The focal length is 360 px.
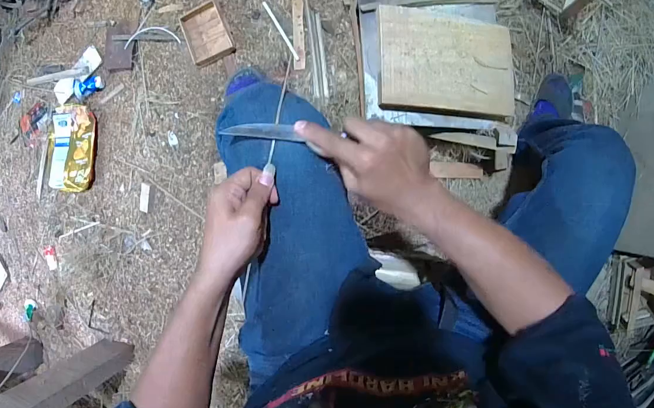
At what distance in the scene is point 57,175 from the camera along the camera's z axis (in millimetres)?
933

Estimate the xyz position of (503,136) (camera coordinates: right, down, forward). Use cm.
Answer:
(34.7, -12.5, 63.7)

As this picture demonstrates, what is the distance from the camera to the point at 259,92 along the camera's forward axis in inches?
16.03

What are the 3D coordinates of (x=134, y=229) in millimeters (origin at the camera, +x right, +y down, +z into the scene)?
(-547, 77, 934)

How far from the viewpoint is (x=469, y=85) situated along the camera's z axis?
25.23 inches

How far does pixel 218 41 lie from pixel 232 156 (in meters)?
0.61

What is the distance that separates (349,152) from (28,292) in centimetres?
134.0

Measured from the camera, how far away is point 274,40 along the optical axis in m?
0.88

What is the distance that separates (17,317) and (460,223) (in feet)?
5.01

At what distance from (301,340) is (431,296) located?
0.677 ft

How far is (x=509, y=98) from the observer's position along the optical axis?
0.65m

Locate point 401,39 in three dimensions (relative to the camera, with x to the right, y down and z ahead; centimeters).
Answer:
(15.0, -30.1, 62.0)

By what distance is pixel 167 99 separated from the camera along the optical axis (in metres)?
0.90

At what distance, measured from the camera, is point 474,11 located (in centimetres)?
66.1

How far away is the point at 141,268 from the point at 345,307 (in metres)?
0.73

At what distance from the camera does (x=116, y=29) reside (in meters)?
0.88

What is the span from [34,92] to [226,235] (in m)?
1.19

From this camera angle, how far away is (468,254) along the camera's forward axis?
36.2cm
